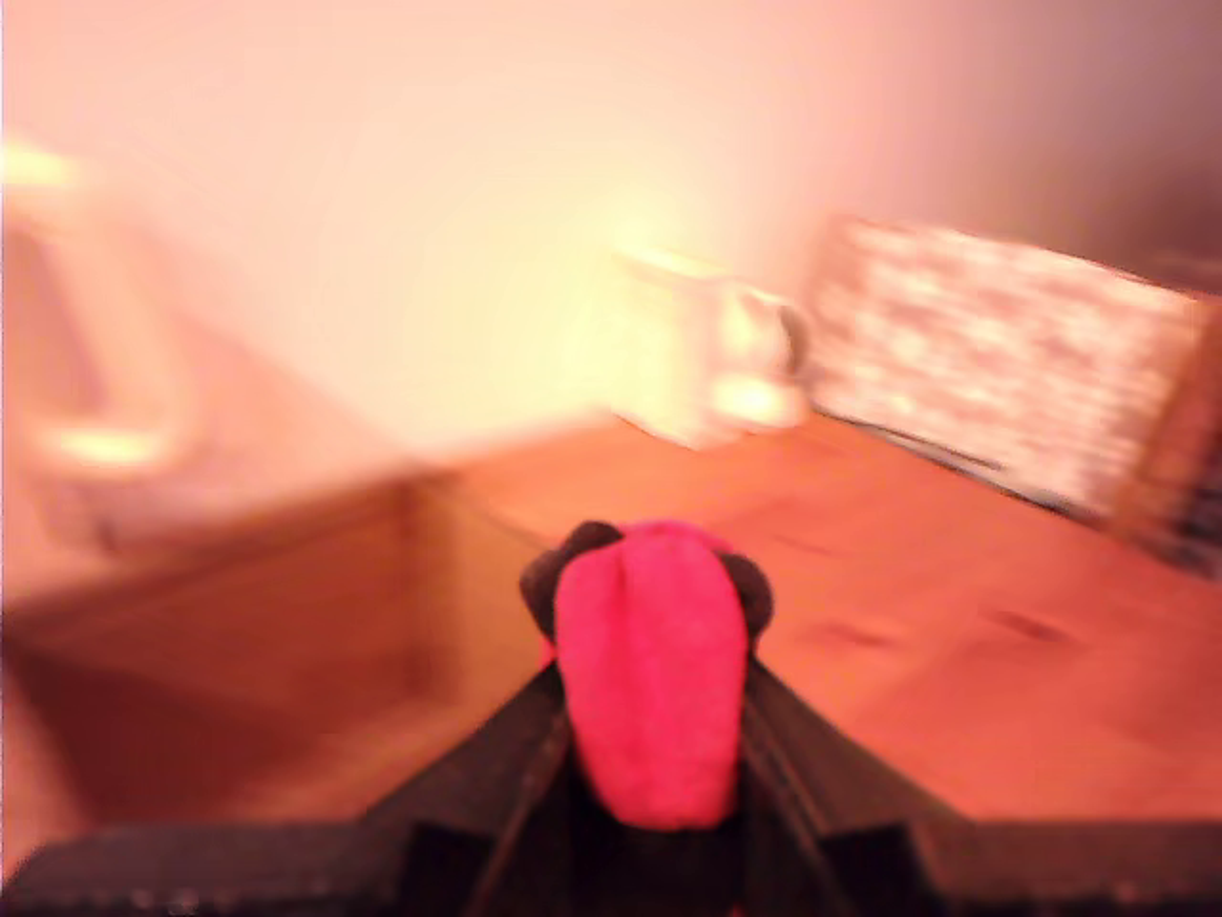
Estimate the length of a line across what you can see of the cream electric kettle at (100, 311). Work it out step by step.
Real size ≈ 14.4 cm
Edge pixels: (99, 179), (103, 483)
Size in the image = √((103 − 99)² + (483 − 179)²) = 304 px
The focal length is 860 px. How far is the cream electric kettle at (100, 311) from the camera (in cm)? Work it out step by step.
Depth = focal length × real size / size in the image = 860 × 14.4 / 304 = 40.7 cm
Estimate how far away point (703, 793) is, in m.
0.090
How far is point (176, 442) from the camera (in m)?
0.421
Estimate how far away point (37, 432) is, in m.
0.398
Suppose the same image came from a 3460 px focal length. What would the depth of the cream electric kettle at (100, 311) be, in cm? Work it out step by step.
Depth = focal length × real size / size in the image = 3460 × 14.4 / 304 = 163.9 cm
